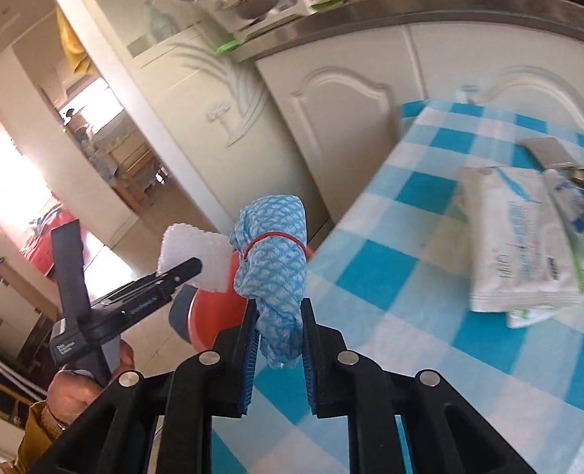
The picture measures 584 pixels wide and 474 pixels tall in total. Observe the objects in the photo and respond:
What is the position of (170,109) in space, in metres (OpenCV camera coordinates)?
(-0.295, -0.316, 0.551)

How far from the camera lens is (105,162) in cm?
197.2

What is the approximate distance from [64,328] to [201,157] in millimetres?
587

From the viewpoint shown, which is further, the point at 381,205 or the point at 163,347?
the point at 163,347

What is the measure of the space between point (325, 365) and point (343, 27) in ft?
1.646

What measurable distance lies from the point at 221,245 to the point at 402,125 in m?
0.356

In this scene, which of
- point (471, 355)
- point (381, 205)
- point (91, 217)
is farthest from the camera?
point (91, 217)

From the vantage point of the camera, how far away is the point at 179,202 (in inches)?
82.14

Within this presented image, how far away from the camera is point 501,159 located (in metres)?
0.239

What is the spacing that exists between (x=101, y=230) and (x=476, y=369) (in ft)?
9.267

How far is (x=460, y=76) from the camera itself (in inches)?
11.94

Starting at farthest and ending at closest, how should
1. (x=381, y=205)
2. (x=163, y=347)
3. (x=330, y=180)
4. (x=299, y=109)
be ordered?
(x=163, y=347) > (x=330, y=180) > (x=299, y=109) > (x=381, y=205)

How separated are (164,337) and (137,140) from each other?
185.0 cm

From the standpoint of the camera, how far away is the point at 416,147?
0.312m

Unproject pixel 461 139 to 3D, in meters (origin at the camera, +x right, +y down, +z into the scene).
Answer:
(0.227, -0.130, 0.288)

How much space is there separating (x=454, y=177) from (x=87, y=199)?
270.7cm

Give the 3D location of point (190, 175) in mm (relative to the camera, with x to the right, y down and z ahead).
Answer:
(-250, -153, 614)

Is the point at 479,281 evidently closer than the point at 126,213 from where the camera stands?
Yes

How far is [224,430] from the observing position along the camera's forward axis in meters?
0.176

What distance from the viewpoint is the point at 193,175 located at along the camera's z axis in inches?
24.37

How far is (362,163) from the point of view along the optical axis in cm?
63.0

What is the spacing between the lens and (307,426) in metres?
0.159

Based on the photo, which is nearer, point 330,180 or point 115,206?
point 330,180
